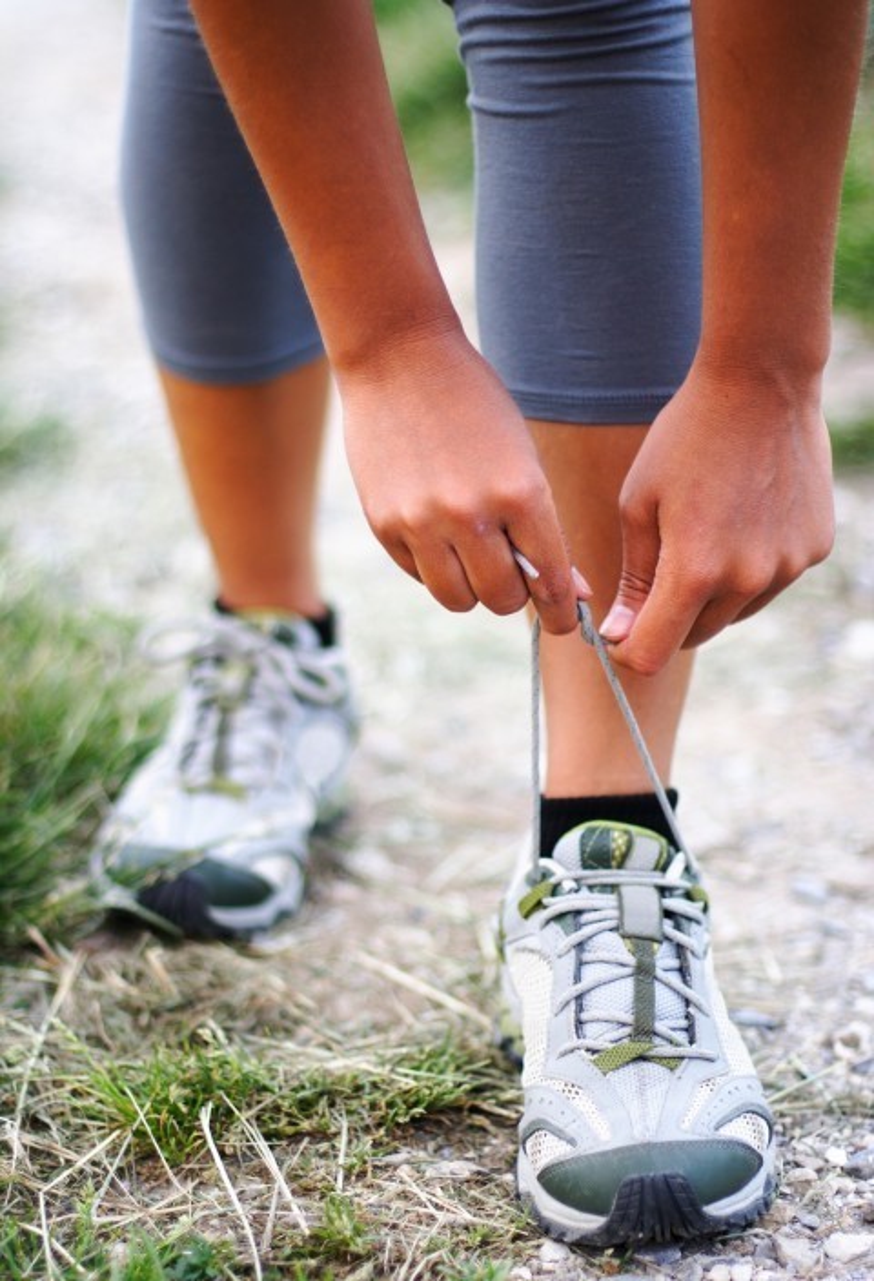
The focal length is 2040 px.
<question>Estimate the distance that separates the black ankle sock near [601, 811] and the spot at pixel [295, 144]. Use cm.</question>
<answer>30.7cm</answer>
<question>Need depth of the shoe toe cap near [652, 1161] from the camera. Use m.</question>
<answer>0.761m</answer>
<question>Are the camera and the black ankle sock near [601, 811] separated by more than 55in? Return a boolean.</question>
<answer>False</answer>
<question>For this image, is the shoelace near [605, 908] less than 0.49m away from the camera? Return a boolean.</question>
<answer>False</answer>
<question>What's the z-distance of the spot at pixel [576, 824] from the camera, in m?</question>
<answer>0.875m</answer>
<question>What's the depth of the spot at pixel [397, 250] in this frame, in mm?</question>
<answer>768mm</answer>
